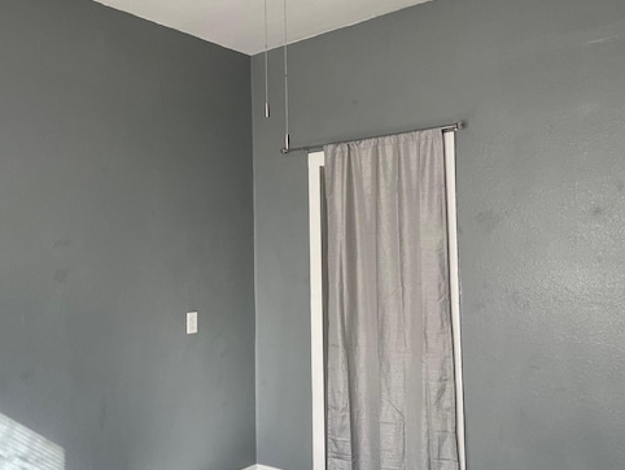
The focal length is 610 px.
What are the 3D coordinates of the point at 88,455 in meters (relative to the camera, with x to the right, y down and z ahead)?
(-1.05, 1.03, 2.88)

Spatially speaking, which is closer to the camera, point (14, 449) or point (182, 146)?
point (14, 449)

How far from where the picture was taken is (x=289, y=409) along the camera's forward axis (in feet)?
12.0

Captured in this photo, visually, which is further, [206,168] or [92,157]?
[206,168]

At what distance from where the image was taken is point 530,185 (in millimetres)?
2822

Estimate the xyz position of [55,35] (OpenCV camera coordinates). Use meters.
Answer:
(-1.22, -0.94, 2.82)

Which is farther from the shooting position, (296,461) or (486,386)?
(296,461)

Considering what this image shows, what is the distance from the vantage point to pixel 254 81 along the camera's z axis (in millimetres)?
3882

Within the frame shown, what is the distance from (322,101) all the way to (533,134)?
126 centimetres

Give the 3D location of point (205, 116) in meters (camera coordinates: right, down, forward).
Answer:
(-0.63, -0.70, 3.57)

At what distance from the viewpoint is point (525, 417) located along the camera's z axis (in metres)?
2.83

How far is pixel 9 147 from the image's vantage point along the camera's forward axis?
8.65 ft

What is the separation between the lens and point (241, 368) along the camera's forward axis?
12.2ft

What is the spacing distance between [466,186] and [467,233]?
0.75 feet

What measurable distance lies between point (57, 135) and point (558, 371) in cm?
252

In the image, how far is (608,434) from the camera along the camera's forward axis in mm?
2626

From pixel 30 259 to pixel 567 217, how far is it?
239cm

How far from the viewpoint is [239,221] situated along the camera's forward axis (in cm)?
375

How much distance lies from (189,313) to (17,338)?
38.5 inches

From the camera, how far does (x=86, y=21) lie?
116 inches

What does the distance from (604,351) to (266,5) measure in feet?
7.51
